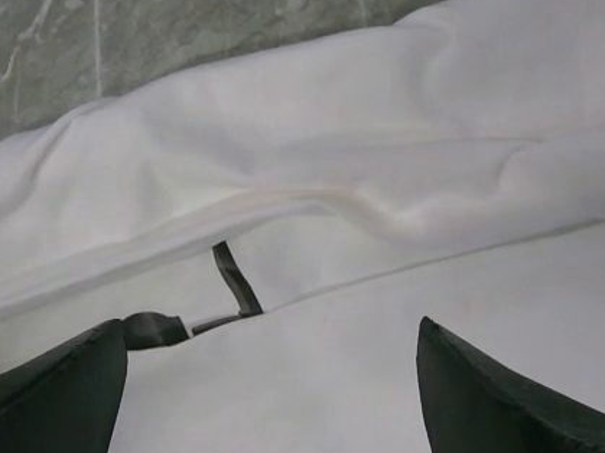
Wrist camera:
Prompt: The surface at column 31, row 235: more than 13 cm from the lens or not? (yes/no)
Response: yes

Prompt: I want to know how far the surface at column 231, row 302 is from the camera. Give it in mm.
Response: roughly 273 mm

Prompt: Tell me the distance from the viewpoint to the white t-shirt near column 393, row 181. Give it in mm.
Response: roughly 248 mm

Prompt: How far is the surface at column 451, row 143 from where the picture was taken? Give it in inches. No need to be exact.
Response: roughly 9 in

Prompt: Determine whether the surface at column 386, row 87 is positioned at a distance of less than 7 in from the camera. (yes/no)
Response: no

